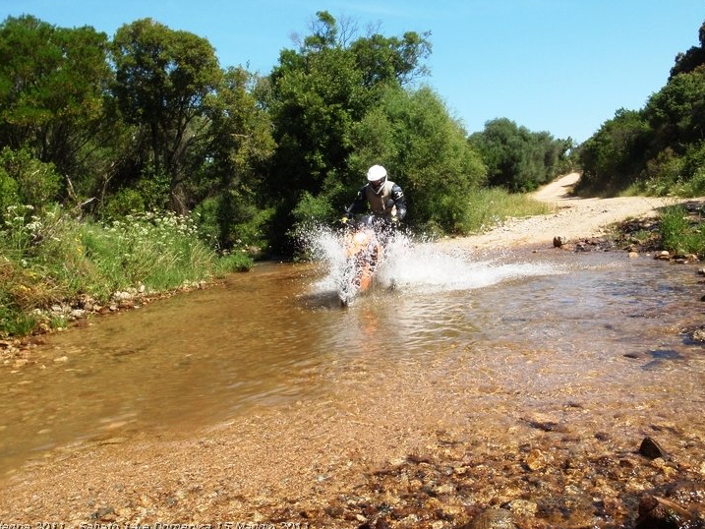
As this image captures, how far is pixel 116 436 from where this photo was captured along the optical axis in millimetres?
4248

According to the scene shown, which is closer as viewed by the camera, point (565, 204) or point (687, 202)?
point (687, 202)

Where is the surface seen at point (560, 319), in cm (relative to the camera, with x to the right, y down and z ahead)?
(235, 61, 658)

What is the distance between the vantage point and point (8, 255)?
356 inches

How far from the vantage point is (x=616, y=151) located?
43.7 m

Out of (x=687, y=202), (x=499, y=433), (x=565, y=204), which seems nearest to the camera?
(x=499, y=433)

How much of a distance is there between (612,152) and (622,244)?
33.9 m

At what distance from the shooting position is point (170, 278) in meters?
13.0

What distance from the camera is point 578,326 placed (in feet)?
20.0

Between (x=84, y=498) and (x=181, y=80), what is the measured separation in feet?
64.4

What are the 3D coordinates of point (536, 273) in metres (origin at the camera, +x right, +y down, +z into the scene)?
(3.34, 0.17, 10.61)

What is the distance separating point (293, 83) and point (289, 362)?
19.4 metres

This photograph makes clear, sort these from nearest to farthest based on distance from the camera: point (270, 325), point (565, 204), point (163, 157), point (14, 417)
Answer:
point (14, 417) → point (270, 325) → point (163, 157) → point (565, 204)

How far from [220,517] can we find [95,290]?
879 cm

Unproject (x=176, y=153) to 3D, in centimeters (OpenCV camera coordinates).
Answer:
(-688, -433, 2285)

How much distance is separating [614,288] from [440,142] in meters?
13.2

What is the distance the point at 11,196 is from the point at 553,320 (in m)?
10.0

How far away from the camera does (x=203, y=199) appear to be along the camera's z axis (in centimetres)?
2539

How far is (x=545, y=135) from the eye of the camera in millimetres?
65170

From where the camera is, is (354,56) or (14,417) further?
(354,56)

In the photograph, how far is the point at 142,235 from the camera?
42.2 ft

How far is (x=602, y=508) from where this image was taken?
8.38 feet

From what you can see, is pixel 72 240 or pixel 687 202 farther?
pixel 687 202
